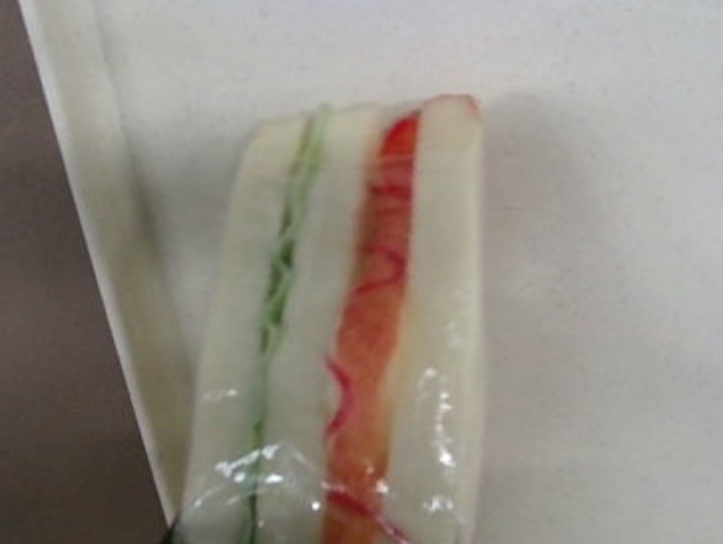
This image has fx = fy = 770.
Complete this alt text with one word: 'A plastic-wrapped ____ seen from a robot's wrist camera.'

Sandwich

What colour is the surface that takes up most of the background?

Off-white

camera to the sandwich at <339, 405> distance pls
Use cm.

12.0

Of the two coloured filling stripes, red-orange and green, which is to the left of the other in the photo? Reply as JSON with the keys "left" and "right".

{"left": "green", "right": "red-orange"}

